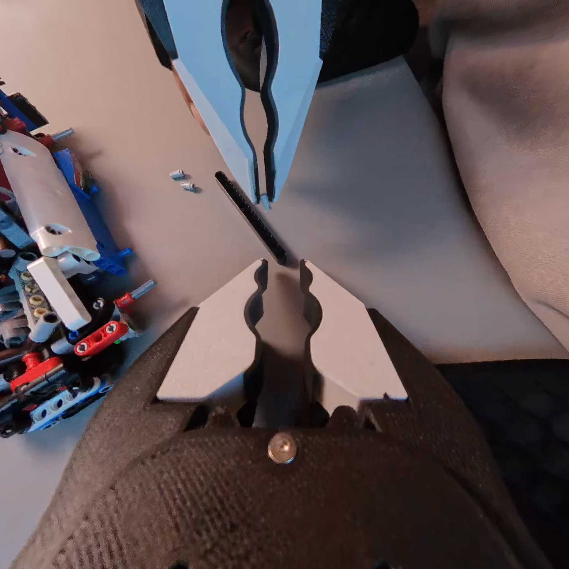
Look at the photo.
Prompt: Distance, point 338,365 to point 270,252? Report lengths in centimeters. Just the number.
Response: 10.4

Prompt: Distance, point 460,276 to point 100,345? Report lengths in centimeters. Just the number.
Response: 21.6

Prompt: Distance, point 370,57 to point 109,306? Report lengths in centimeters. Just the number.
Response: 29.1

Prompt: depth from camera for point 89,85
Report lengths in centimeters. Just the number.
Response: 22.3

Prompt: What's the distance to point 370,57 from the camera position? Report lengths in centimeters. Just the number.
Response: 21.5

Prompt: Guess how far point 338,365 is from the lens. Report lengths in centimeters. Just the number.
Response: 7.2

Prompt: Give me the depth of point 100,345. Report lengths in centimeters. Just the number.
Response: 12.3

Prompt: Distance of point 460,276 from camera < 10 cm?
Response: no

